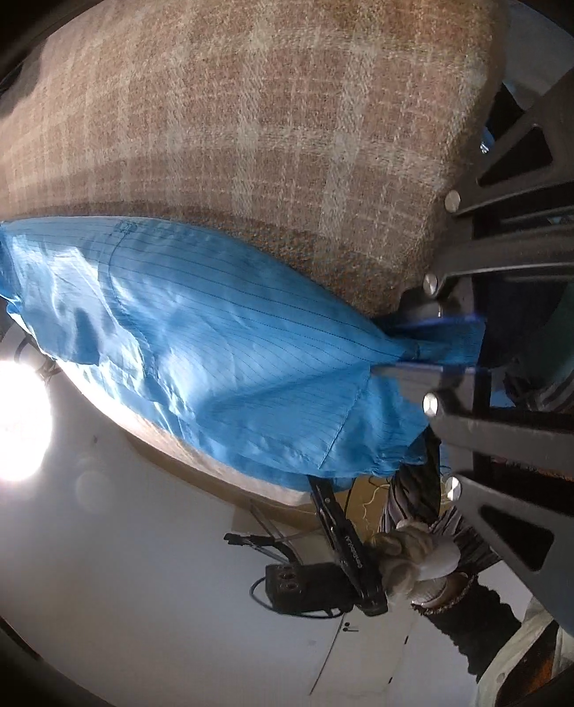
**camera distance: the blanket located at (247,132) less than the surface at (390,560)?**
yes

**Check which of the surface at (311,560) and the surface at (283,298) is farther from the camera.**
the surface at (311,560)

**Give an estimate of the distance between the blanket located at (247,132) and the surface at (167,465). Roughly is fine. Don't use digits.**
two thousand six hundred ninety-five millimetres

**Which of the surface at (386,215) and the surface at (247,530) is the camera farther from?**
the surface at (247,530)

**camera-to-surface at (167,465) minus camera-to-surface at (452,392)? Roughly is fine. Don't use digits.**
two thousand ninety millimetres

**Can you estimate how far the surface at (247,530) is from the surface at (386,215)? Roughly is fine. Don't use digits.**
two thousand eight hundred eighty millimetres

